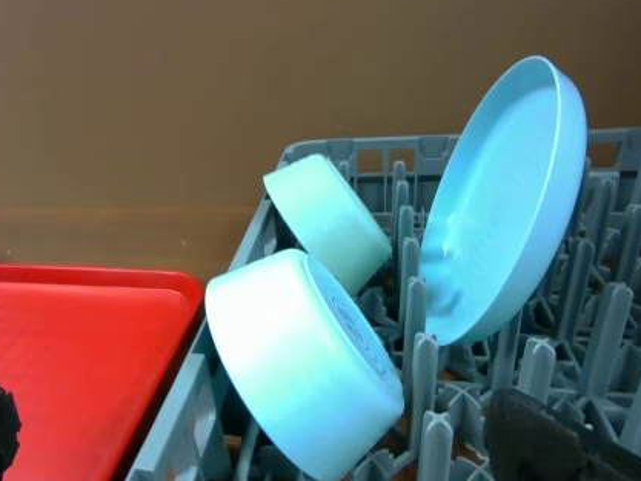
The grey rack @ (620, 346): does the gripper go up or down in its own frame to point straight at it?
Down.
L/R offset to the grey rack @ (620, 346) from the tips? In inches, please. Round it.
Right by 9 in.
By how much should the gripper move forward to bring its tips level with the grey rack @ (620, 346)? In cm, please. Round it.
18 cm.
